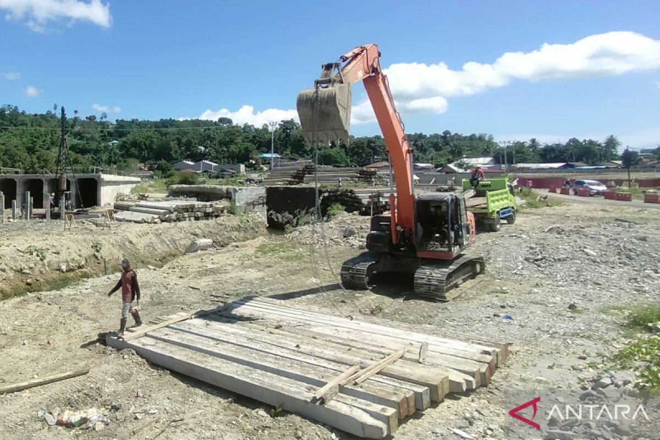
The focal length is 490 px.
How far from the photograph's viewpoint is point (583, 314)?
803cm

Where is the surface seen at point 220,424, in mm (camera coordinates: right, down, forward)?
(-1041, 1949, 4656)

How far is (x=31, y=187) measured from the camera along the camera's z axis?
37750 millimetres

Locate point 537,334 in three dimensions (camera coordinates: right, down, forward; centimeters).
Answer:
(305, 168, 719)

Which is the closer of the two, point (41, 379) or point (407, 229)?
point (41, 379)

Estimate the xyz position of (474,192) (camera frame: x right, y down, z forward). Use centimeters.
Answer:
(508, -98, 1717)

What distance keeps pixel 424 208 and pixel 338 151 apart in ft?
229

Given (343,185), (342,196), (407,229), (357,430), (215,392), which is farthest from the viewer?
(343,185)

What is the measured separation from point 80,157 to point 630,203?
49262 millimetres

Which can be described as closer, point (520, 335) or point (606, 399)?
point (606, 399)

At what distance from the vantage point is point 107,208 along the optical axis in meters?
22.0

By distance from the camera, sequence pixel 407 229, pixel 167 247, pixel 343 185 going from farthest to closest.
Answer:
pixel 343 185 → pixel 167 247 → pixel 407 229

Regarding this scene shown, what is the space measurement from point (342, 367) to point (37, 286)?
8.40 m

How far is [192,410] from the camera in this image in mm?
4980

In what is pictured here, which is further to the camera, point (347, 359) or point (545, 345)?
point (545, 345)

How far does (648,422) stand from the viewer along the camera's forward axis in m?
4.39

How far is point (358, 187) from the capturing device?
83.5ft

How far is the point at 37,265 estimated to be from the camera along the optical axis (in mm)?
10820

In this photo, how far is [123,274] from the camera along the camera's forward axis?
6.88m

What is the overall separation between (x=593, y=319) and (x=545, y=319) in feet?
2.35

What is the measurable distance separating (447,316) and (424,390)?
3.80 meters

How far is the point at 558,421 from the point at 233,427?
3.06 metres

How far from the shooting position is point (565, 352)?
252 inches
